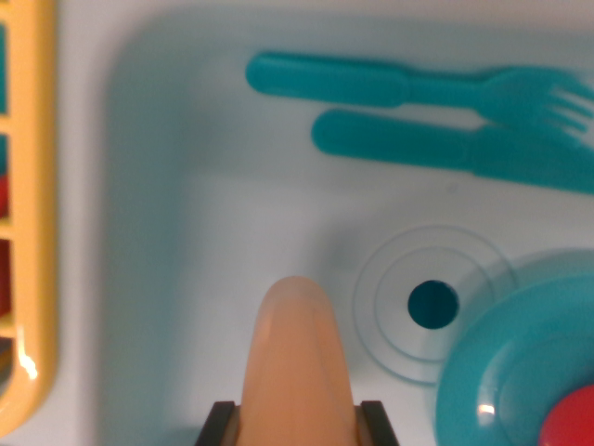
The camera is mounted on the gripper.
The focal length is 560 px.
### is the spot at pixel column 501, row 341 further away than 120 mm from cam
yes

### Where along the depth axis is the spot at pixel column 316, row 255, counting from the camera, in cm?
20.1 cm

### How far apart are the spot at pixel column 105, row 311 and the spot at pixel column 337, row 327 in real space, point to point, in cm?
8.4 cm

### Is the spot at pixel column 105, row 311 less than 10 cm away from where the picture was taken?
no

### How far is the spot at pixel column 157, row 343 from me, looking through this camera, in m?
0.191 m

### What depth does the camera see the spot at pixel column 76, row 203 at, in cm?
13.7 cm

